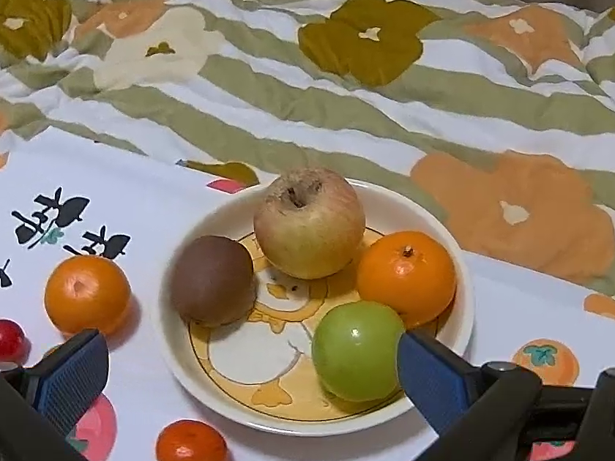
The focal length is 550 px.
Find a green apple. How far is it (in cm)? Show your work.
Position in the image: (356, 340)
Edge pixels: (351, 400), (362, 300)
Apparent size = √((362 - 351)² + (400 - 300)²) = 101 px
Physical size ≈ 5.5 cm
Distance from the camera = focal length × physical size / apparent size = 550 × 5.5 / 101 = 30.0 cm
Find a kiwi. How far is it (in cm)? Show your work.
Position in the image: (213, 281)
Edge pixels: (213, 235), (213, 327)
Apparent size = 327 - 235 = 92 px
Physical size ≈ 6.0 cm
Distance from the camera = focal length × physical size / apparent size = 550 × 6.0 / 92 = 35.9 cm
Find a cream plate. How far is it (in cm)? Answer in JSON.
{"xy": [250, 370], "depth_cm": 32.2}
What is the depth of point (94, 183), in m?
0.483
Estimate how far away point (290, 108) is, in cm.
86.6
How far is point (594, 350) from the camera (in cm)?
30.0
